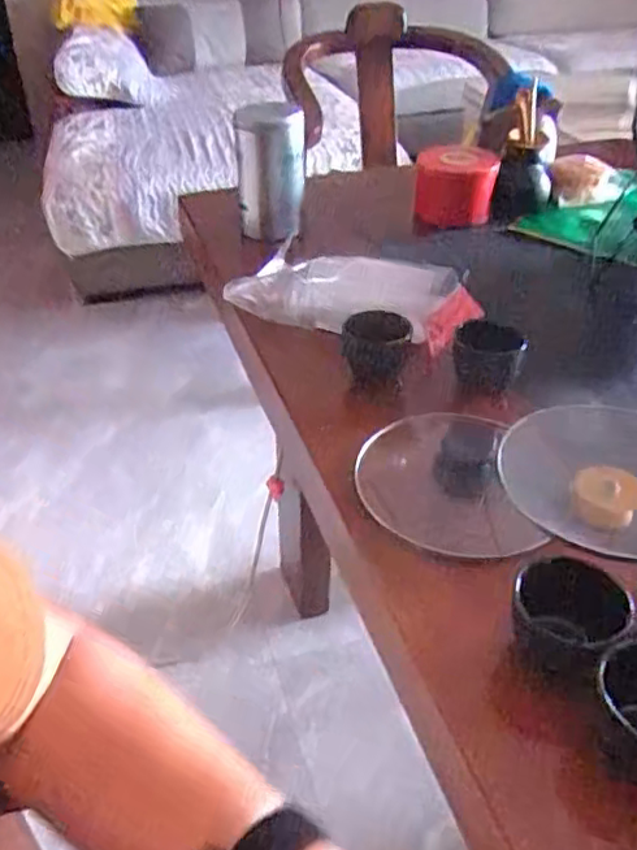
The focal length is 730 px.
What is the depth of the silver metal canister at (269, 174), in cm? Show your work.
Endpoints: (268, 102), (275, 245)
Actual span ≈ 17.8 cm
Apparent span = sqrt((275 - 268)^2 + (245 - 102)^2) = 143 px
Distance from the camera = focal length * actual span / apparent span = 730 * 17.8 / 143 = 90.9 cm
